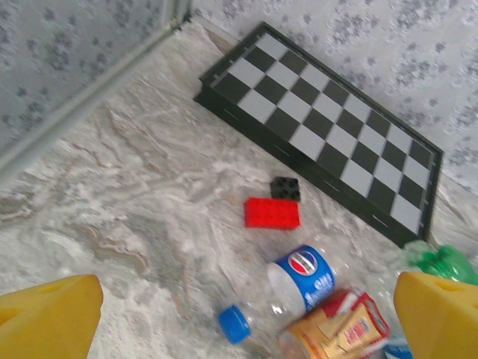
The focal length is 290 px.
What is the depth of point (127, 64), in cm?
41.6
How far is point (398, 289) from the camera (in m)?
0.09
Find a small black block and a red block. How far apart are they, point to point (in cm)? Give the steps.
Small black block: pixel (284, 187), depth: about 36.4 cm
Red block: pixel (264, 212), depth: about 33.6 cm
Gap in the image plane: about 3.9 cm
Depth gap = 36.4 - 33.6 = 2.8 cm
Distance = sqrt(gap in the image plane^2 + depth gap^2) = sqrt(3.9^2 + 2.8^2) = 4.8 cm
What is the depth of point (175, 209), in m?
0.33
